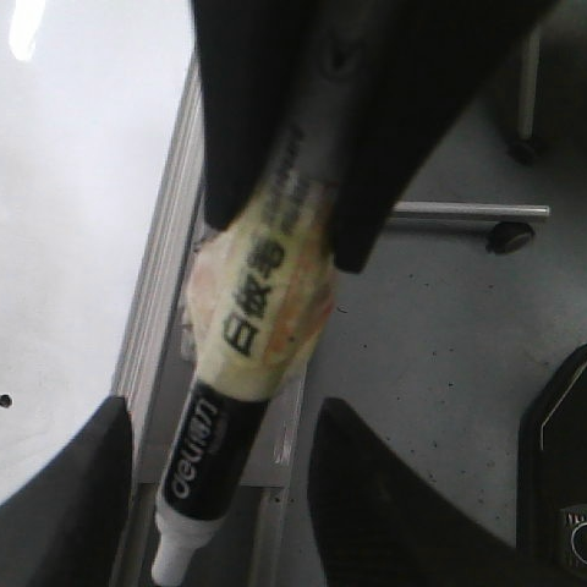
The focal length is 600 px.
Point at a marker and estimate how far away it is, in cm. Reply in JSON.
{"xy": [261, 281], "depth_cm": 9.8}
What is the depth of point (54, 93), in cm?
25.4
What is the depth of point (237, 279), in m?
0.100
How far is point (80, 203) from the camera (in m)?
0.253
